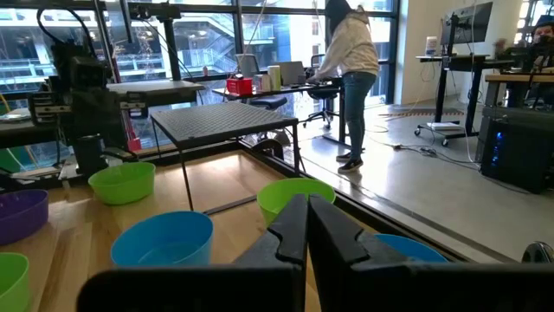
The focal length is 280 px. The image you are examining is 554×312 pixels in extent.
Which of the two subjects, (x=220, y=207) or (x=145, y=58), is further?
(x=145, y=58)

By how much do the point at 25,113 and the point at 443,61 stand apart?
3693 mm

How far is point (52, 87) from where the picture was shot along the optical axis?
0.542 meters

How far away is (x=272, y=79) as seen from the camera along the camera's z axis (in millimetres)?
2560

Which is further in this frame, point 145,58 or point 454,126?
point 454,126

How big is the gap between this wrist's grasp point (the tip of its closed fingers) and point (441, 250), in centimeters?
30.5

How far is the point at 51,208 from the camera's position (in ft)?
1.742

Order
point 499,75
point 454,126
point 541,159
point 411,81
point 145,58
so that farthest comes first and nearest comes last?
point 411,81 > point 454,126 > point 145,58 > point 499,75 > point 541,159

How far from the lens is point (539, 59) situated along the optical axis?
241.4 cm

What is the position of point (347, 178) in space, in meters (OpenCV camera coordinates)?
(0.636, 0.208, 2.716)

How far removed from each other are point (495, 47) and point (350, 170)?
2194 mm

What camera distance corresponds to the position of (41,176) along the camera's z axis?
630mm

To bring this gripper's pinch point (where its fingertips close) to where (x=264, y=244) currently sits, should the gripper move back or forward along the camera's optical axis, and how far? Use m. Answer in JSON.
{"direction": "back", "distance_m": 0.044}

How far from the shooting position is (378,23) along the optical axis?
485.0 cm

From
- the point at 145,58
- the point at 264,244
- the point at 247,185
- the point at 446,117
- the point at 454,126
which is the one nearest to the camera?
the point at 264,244

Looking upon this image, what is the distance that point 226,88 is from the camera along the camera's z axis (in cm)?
266.8

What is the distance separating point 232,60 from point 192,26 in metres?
0.596

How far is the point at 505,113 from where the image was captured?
2.414 m

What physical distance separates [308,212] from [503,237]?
2.237 meters

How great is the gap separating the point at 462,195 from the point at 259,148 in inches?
86.38

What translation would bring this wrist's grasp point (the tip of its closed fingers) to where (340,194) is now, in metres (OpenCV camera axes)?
(0.091, 0.045, 0.374)

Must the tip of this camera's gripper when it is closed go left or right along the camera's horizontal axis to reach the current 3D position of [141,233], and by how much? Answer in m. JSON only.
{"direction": "left", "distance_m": 0.200}

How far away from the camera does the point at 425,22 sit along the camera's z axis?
5007 mm

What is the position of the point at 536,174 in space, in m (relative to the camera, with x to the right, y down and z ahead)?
(2.057, 0.139, 2.245)

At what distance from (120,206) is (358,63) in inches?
88.46

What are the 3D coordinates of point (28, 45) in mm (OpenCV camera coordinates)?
(-2426, -1073, 2666)
